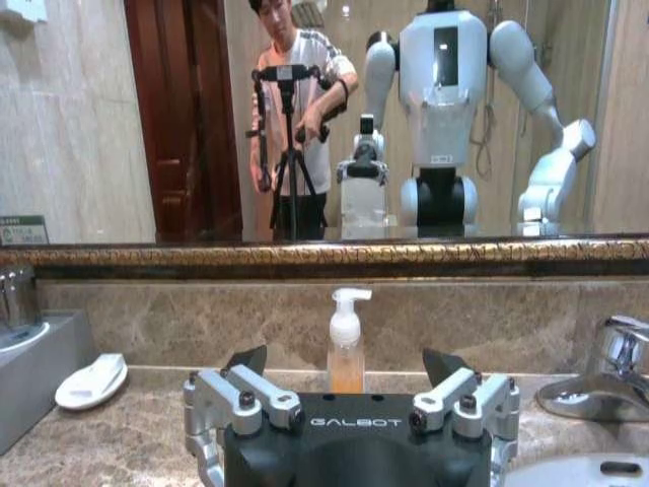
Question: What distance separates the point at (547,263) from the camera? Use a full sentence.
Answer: Measured from the camera, the point at (547,263) is 49.7 cm away.

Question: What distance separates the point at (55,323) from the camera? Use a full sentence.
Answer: Measured from the camera, the point at (55,323) is 54.1 cm away.

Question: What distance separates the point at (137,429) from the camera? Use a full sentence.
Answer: Measured from the camera, the point at (137,429) is 47.0 cm away.

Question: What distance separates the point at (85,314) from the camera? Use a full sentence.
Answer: Measured from the camera, the point at (85,314) is 58.0 cm away.

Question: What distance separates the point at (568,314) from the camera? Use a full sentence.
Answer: Measured from the camera, the point at (568,314) is 50.9 cm away.

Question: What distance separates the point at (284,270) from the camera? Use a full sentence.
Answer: Measured from the camera, the point at (284,270) is 53.3 cm away.

